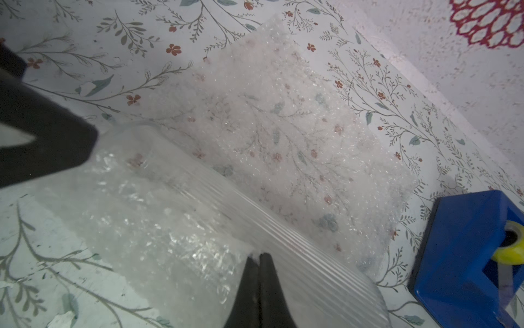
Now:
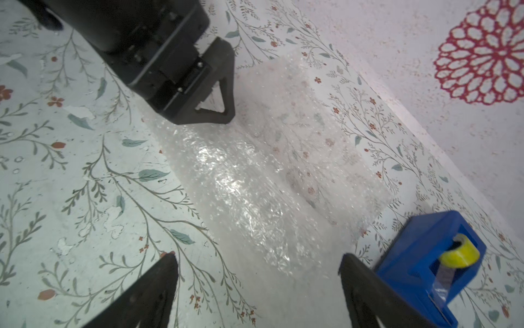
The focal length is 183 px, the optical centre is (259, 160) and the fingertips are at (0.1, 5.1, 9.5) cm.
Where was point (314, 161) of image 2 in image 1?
[325, 159]
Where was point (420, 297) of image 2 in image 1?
[483, 317]
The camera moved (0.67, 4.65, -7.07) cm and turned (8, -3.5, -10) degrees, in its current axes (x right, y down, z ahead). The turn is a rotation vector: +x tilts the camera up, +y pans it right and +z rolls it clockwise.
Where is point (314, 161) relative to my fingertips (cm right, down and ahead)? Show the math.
Match in image 1: (325, 159)
Lens distortion: small
Corrected for the turn = (325, 159) rotated by (-8, 3.5, 10) degrees = (336, 198)
Shift in y = 198 - 161 = 37 px
Pixels from centre = 198 - 160 = 38 px
Depth = (focal length · move down - pixels from centre · move ahead) / shift = (183 · 4.65 - 38 · (-7.07)) / 37 = (850.95 - (-268.66)) / 37 = 1119.61 / 37 = 30.3 cm
Right of the camera = (x - centre x) · depth / focal length = (314 - 259) · 30.3 / 183 = 9.1 cm
Down from the camera = (y - centre y) · depth / focal length = (161 - 160) · 30.3 / 183 = 0.2 cm
From the fingertips = (right, down, depth) - fingertips = (9.1, 0.2, 30.3) - (0.1, 5.1, 9.5) = (9.0, -4.9, 20.8) cm
Would closing now pinch that exact spot? no
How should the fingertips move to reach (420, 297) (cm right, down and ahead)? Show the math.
Match in image 1: (483, 317)
Lens distortion: small
Corrected for the turn = (483, 317) rotated by (-8, 3.5, 10) degrees = (515, 437)
Shift in y = 437 - 297 = 140 px
Pixels from centre = 437 - 160 = 277 px
Depth = (focal length · move down - pixels from centre · move ahead) / shift = (183 · 4.65 - 277 · (-7.07)) / 140 = (850.95 - (-1958.39)) / 140 = 2809.34 / 140 = 20.1 cm
Right of the camera ≈ 17.7 cm
Down from the camera ≈ 14.0 cm
From the fingertips = (right, down, depth) - fingertips = (17.7, 14.0, 20.1) - (0.1, 5.1, 9.5) = (17.6, 8.9, 10.6) cm
Would closing now pinch that exact spot? no
